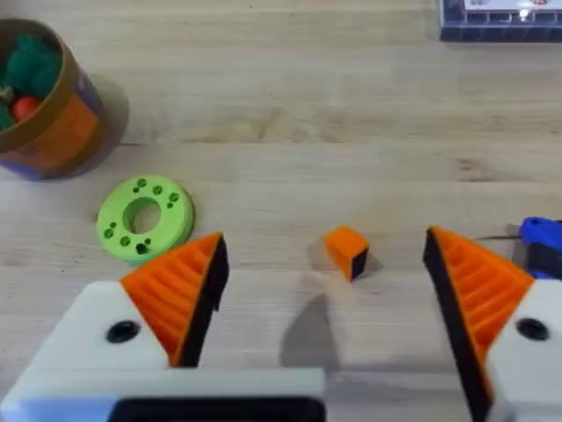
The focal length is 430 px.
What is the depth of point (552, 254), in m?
0.37
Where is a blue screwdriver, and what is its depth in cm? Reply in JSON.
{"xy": [549, 245], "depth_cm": 37.7}
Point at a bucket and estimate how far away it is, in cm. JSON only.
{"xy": [57, 129], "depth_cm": 40.7}
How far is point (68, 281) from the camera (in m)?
0.41
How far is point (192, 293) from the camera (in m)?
0.14
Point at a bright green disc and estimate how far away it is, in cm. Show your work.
Pixel: (142, 217)
Edges: (99, 238), (189, 193)
Apparent size = sqrt((189 - 99)^2 + (238 - 193)^2) = 101 px
Actual size: about 9.4 cm
Distance = focal length * actual size / apparent size = 430 * 9.4 / 101 = 40.0 cm
